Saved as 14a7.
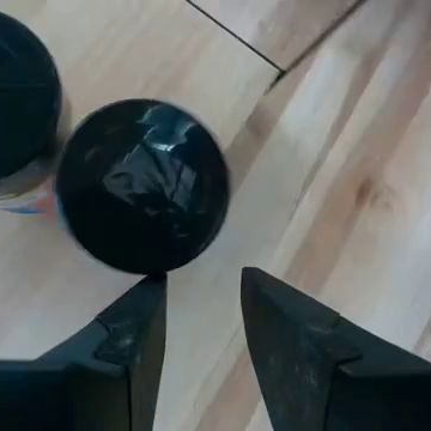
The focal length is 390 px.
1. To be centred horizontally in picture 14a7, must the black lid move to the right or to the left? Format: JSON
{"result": "right"}
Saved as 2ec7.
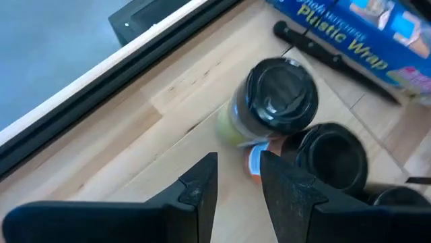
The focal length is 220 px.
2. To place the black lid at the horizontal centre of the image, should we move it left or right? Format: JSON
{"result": "left"}
